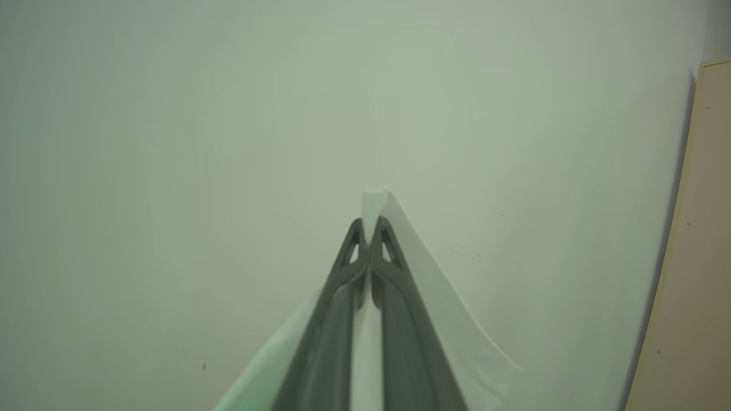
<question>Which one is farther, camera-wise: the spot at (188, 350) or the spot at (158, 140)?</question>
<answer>Of the pair the spot at (188, 350) and the spot at (158, 140), the one farther out is the spot at (158, 140).</answer>
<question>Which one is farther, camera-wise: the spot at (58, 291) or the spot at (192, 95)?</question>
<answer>Of the pair the spot at (58, 291) and the spot at (192, 95), the one farther out is the spot at (192, 95).</answer>
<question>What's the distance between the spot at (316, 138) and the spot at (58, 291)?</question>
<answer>The actual distance between the spot at (316, 138) and the spot at (58, 291) is close to 368 mm.</answer>
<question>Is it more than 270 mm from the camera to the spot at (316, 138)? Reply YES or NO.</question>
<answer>YES.</answer>
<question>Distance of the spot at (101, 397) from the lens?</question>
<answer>The spot at (101, 397) is at a depth of 296 mm.</answer>
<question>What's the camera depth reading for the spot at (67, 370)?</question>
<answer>Measured from the camera, the spot at (67, 370) is 282 mm away.</answer>
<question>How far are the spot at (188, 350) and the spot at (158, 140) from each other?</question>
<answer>The Euclidean distance from the spot at (188, 350) to the spot at (158, 140) measures 289 mm.</answer>
